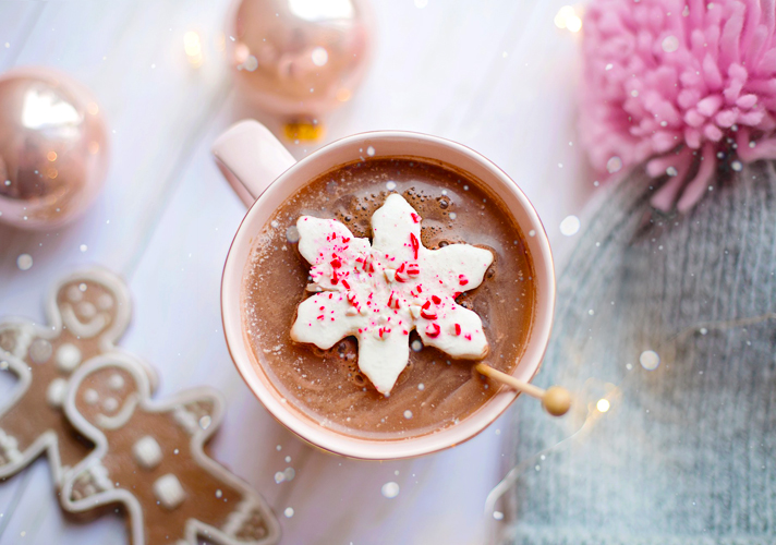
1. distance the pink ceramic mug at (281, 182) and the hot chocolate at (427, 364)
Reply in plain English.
It's about 6.4 cm.
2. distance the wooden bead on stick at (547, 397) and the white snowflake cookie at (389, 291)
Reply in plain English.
It's about 4.9 cm.
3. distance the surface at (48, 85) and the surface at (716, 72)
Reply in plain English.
It's about 20.4 cm.
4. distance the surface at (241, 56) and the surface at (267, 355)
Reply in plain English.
It's about 9.6 cm.
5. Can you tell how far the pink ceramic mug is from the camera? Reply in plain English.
The depth is 23.0 cm.
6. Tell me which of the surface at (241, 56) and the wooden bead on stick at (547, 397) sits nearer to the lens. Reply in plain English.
The wooden bead on stick at (547, 397) sits closer.
